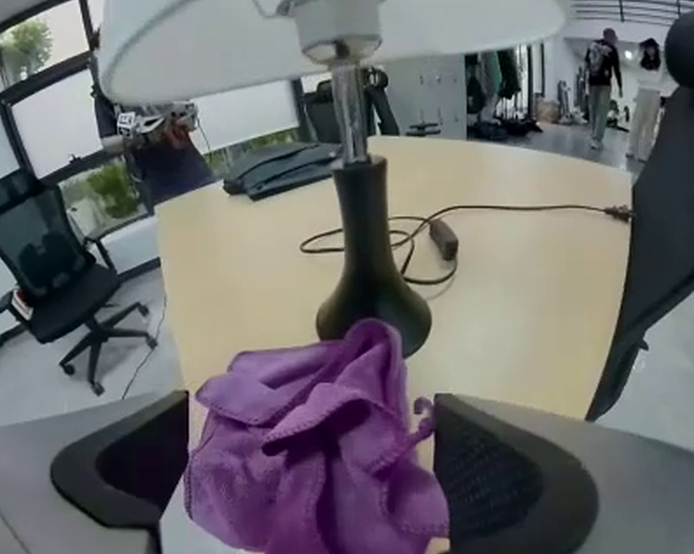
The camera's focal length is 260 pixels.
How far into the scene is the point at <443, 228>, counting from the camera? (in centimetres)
Approximately 30.2 centimetres
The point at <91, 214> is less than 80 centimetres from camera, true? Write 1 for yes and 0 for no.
0
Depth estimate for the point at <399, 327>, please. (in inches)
Approximately 7.9 inches
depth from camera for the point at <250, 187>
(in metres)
Approximately 0.566 metres
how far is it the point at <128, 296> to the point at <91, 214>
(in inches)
Approximately 37.0 inches
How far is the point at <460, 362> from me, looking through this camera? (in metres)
Approximately 0.183 metres
